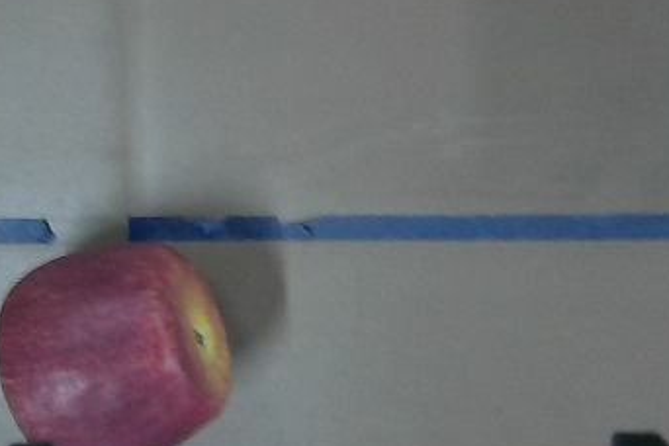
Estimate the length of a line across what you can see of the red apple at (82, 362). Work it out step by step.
Actual span: about 7.7 cm
Edge pixels: (0, 378), (225, 337)
Span in the image = sqrt((225 - 0)^2 + (378 - 337)^2) = 229 px
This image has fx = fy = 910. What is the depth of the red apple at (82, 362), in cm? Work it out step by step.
Depth = focal length * actual span / span in the image = 910 * 7.7 / 229 = 30.6 cm
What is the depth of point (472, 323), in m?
0.351
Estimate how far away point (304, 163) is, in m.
0.351
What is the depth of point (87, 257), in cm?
31.8
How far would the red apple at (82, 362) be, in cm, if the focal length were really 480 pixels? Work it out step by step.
Depth = focal length * actual span / span in the image = 480 * 7.7 / 229 = 16.1 cm
